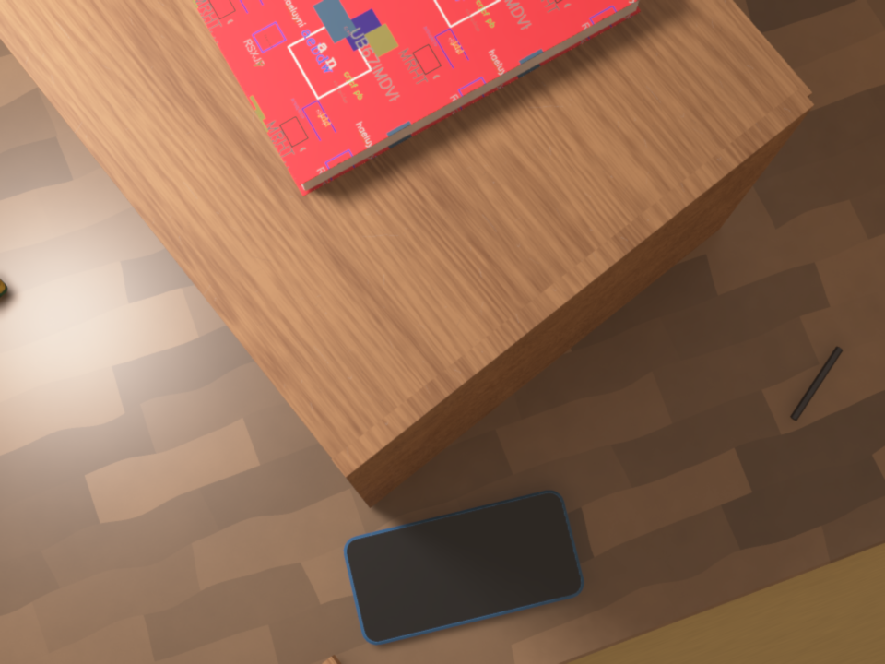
* **direct distance the phone at pixel (x=463, y=567)–pixel (x=0, y=51):** 18.3 inches
* **range to pixel (x=528, y=506):** 42.7 inches
* **pixel (x=0, y=51) depth (from camera):** 44.9 inches
* **est. distance pixel (x=528, y=506) to pixel (x=280, y=352):** 12.4 inches
* **pixel (x=396, y=566) to pixel (x=121, y=266) straight line:** 10.6 inches
* **lens-to-pixel (x=416, y=630) distance:** 42.2 inches
* **the phone at pixel (x=463, y=567) depth value:** 42.5 inches
